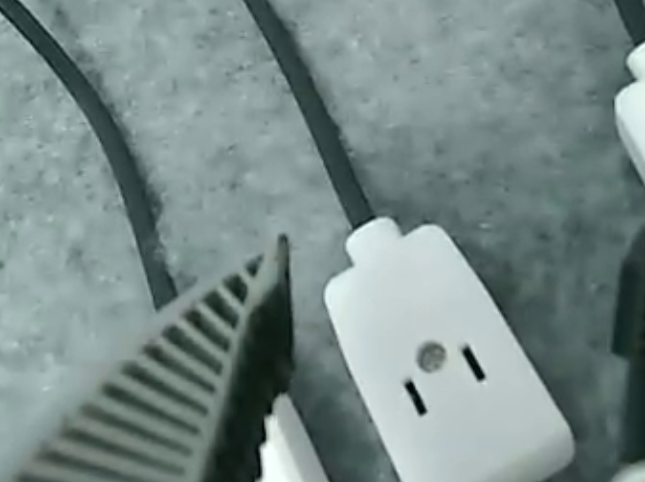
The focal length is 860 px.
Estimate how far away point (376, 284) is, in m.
0.169
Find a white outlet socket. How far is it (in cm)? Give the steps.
Position in the image: (446, 373)
Edge pixels: (366, 403), (504, 321)
Apparent span = sqrt((504 - 366)^2 + (403 - 321)^2) = 161 px
Physical span ≈ 3.0 cm
Depth = focal length * physical span / apparent span = 860 * 3.0 / 161 = 16.0 cm
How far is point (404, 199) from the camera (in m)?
0.193
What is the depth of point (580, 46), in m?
0.197
